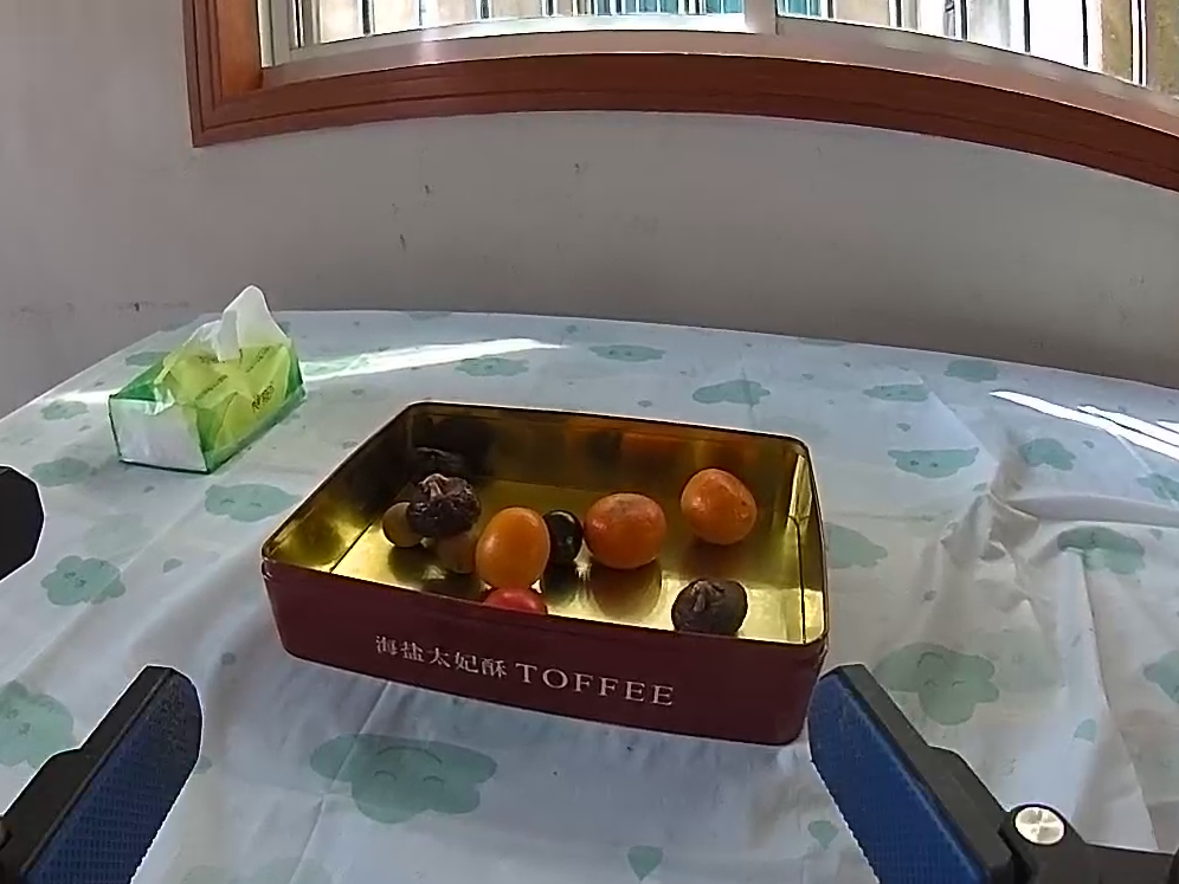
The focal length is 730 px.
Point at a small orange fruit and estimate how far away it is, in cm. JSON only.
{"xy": [716, 503], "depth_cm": 36.4}
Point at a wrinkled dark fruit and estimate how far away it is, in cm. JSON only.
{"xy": [709, 605], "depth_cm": 30.7}
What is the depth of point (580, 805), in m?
0.24
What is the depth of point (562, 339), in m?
0.69
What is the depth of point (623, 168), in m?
0.77
